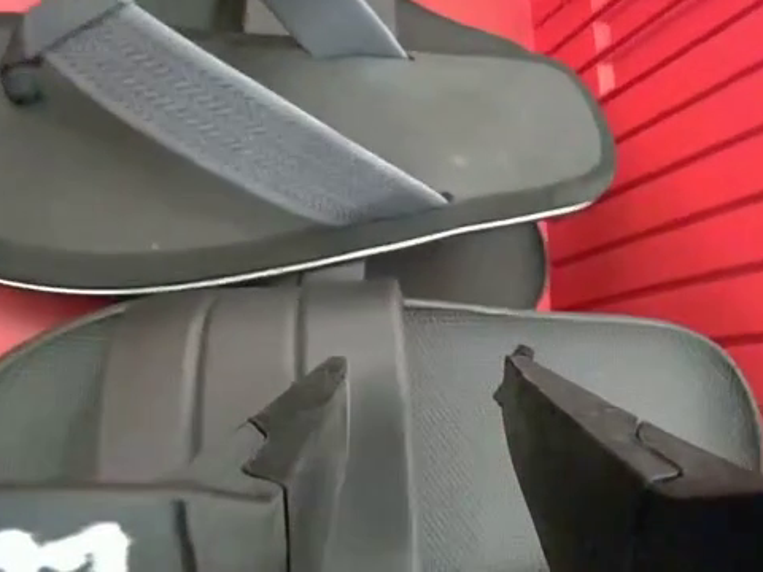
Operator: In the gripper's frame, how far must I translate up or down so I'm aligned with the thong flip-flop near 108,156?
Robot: 36 millimetres up
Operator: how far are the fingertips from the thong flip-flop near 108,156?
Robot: ~139 millimetres
